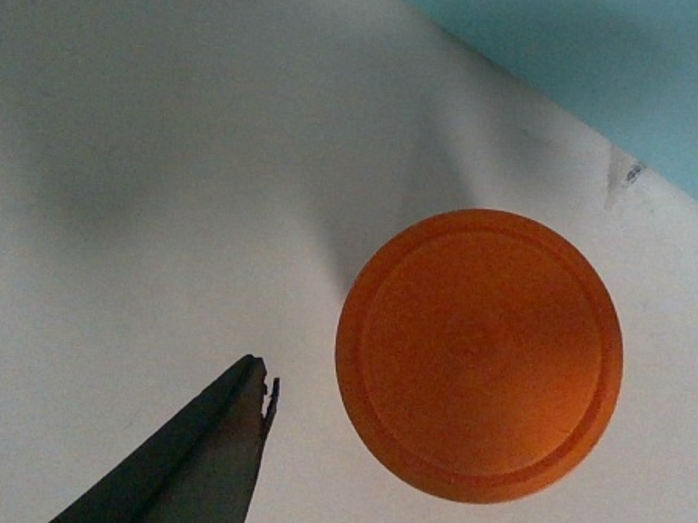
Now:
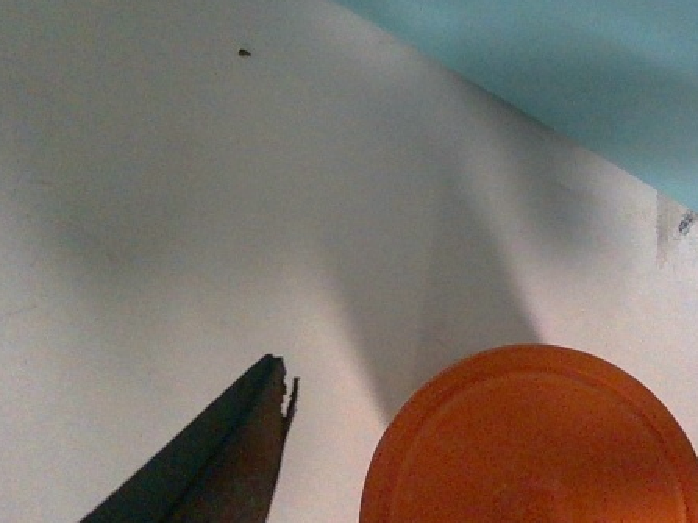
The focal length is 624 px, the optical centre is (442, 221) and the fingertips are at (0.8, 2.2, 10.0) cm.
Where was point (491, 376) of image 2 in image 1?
[458, 231]
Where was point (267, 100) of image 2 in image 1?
[263, 37]
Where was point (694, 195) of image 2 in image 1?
[642, 146]
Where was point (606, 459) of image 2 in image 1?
[544, 308]
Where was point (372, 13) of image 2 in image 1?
out of view
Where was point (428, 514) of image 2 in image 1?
[394, 335]
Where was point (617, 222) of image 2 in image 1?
[573, 167]
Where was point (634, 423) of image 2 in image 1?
[569, 282]
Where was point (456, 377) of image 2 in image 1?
[429, 228]
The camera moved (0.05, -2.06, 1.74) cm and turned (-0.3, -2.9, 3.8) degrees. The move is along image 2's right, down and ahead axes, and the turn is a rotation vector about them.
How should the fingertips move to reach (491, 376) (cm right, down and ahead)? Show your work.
In image 1: (458, 231)
Lens distortion: small
With the camera's turn undone = (458, 231) rotated by (0.3, 2.9, -3.8) degrees = (490, 226)
Shift in y = 226 - 376 = -150 px
Pixels from centre = 226 - 221 = 5 px
Depth = (focal length * move down - pixels from centre * move ahead) / shift = (624 * (-2.06) - 5 * 1.74) / (-150) = (-1285.44 - 8.7) / (-150) = -1294.14 / (-150) = 8.6 cm
Right of the camera = (x - centre x) * depth / focal length = (491 - 442) * 8.6 / 624 = 0.7 cm
Down from the camera = (y - centre y) * depth / focal length = (376 - 221) * 8.6 / 624 = 2.1 cm
Offset = (right, down, depth) - fingertips = (0.7, 2.1, 8.6) - (0.8, 2.2, 10.0) = (-0.1, -0.1, -1.4) cm
Would closing now pinch that exact spot? yes
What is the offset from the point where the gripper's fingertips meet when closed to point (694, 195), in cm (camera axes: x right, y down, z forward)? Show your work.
In image 1: (642, 146)
Lens distortion: small
With the camera's turn undone = (642, 146) rotated by (0.3, 2.9, -3.8) degrees = (672, 127)
Shift in y = 127 - 195 = -68 px
Pixels from centre = 127 - 221 = -94 px
Depth = (focal length * move down - pixels from centre * move ahead) / shift = (624 * (-2.06) - (-94) * 1.74) / (-68) = (-1285.44 - (-163.56)) / (-68) = -1121.88 / (-68) = 16.5 cm
Right of the camera = (x - centre x) * depth / focal length = (694 - 442) * 16.5 / 624 = 6.7 cm
Down from the camera = (y - centre y) * depth / focal length = (195 - 221) * 16.5 / 624 = -0.7 cm
Offset = (right, down, depth) - fingertips = (6.7, -0.7, 16.5) - (0.8, 2.2, 10.0) = (5.9, -2.9, 6.5) cm
Would closing now pinch that exact spot? no
